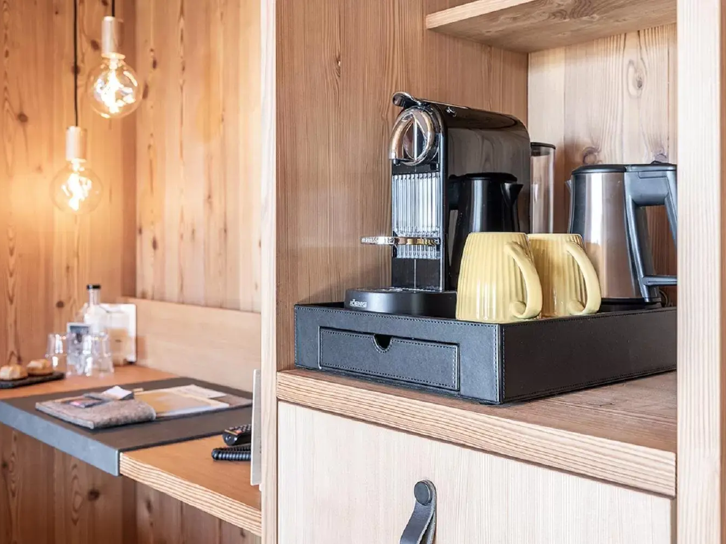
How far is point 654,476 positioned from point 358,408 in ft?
1.20

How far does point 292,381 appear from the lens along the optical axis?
40.2 inches

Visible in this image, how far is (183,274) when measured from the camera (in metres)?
2.68

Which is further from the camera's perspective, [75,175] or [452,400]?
[75,175]

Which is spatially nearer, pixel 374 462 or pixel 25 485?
pixel 374 462

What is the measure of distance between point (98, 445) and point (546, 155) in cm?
108

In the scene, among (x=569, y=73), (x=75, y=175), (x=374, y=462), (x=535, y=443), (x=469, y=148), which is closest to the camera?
(x=535, y=443)

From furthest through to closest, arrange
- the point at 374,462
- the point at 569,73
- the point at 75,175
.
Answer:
the point at 75,175, the point at 569,73, the point at 374,462

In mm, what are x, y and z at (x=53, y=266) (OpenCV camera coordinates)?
(-1060, -20, 2657)

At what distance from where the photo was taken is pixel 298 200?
3.48 feet

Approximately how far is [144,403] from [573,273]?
1.29 metres

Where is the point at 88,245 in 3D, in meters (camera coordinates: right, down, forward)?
(-0.97, -0.09, 2.75)

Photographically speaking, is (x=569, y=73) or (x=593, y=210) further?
(x=569, y=73)

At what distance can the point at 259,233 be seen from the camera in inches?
91.6

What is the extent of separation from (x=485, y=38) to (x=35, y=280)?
75.9 inches

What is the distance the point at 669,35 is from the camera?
1.19m

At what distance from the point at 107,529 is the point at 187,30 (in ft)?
5.71

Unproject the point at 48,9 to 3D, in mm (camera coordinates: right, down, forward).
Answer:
(-1069, -893, 2644)

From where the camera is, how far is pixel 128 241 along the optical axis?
2.87 m

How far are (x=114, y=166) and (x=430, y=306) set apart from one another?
212cm

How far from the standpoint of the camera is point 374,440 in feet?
2.98

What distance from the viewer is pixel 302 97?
3.49 ft

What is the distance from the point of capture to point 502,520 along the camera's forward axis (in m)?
0.77
